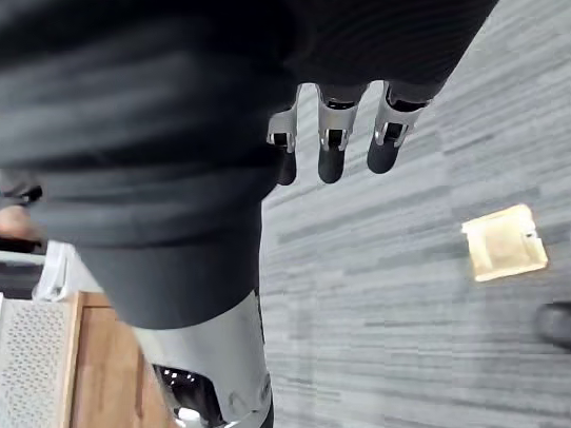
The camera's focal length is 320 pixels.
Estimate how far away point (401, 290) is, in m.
0.660
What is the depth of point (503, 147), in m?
0.569
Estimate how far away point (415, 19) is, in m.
0.065
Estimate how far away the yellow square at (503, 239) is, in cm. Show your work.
Physical span ≈ 11.1 cm
Endpoints: (496, 212), (513, 274)
Span in pixels = sqrt((513 - 496)^2 + (274 - 212)^2) = 64 px
Depth = focal length * physical span / span in pixels = 320 * 11.1 / 64 = 55.5 cm
